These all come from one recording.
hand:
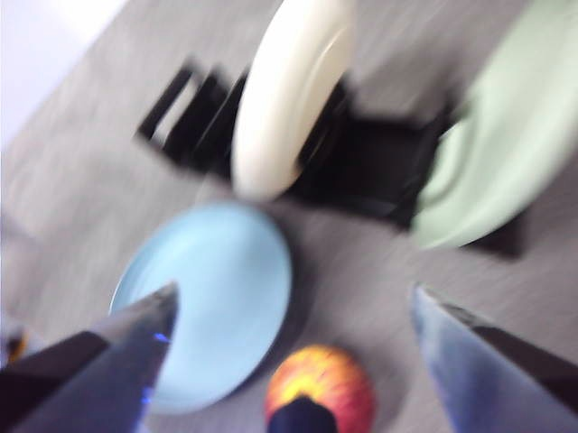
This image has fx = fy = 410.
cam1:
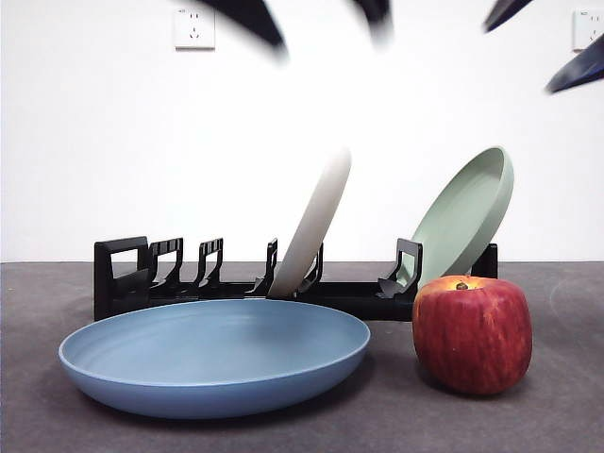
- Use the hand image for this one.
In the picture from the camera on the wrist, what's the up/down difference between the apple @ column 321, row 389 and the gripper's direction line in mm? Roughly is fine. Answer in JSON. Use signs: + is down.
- {"down_mm": 127}
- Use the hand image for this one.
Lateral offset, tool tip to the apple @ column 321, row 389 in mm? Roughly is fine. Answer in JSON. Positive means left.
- {"left_mm": -16}
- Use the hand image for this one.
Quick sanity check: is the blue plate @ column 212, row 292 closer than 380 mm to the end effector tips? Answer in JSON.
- {"answer": true}
